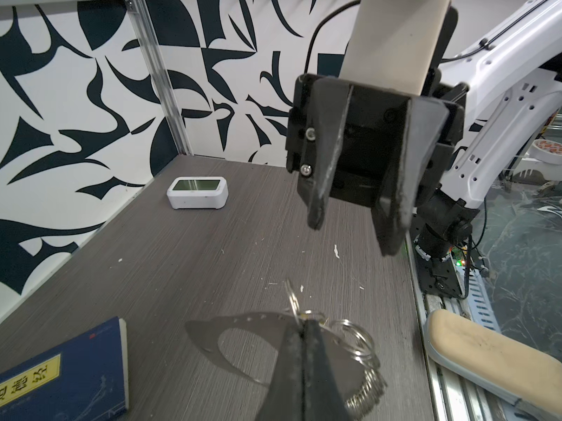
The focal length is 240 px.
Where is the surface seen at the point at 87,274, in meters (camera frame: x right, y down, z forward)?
(-0.384, 0.118, 0.512)

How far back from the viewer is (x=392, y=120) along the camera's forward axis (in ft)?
0.429

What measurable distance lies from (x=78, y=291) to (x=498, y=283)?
80.3 cm

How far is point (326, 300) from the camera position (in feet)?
1.421

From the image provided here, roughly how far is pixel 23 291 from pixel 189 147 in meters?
0.544

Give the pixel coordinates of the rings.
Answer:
(361, 345)

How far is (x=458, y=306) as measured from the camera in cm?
40.1

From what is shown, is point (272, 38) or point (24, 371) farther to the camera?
point (272, 38)

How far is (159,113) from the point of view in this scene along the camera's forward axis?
77.0 cm

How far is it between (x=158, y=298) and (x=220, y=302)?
118 millimetres

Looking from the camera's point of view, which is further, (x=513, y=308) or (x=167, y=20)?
(x=167, y=20)

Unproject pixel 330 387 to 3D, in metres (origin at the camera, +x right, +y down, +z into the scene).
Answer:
(0.013, 0.044, 0.063)

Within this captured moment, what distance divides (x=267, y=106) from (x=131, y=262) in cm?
51.7

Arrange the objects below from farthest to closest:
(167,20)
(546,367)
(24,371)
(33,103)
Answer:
(167,20) → (33,103) → (24,371) → (546,367)

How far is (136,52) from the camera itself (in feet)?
2.176

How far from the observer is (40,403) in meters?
0.354

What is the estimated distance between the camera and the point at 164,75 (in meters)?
0.727

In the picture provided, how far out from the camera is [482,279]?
43.3 cm
